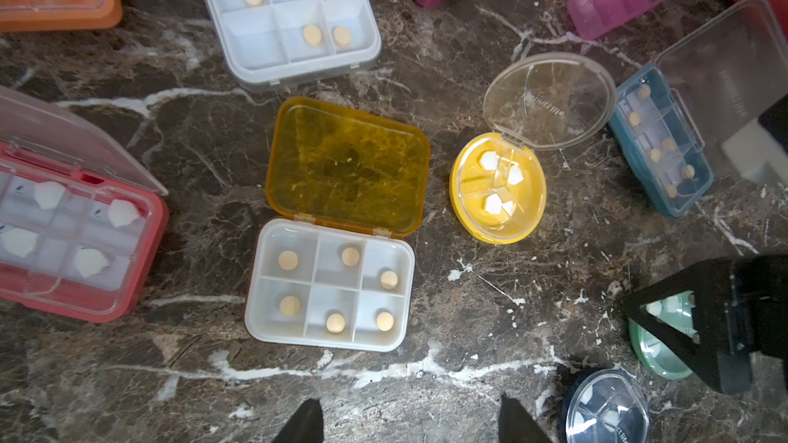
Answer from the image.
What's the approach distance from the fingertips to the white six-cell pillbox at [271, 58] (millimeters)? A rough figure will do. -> Approx. 149 mm
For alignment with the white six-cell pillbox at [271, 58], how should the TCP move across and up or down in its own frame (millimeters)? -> Left by 83 mm, then up by 102 mm
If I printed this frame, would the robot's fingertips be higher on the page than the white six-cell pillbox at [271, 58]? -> No
